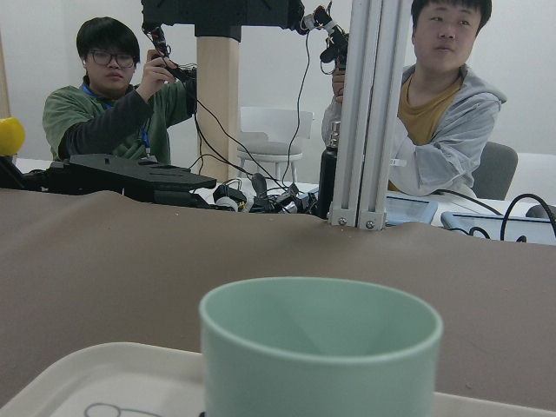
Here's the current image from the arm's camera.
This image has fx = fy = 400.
depth check: the spot at (170, 384) vs the spot at (69, 338), which is farther
=> the spot at (69, 338)
How far back from the lens is the spot at (152, 221)?
=> approximately 49.2 cm
Between the spot at (268, 305) and the spot at (358, 38), which is at greater depth?
=> the spot at (358, 38)
What is the distance between the camera and the spot at (4, 197)?
=> approximately 56.0 cm
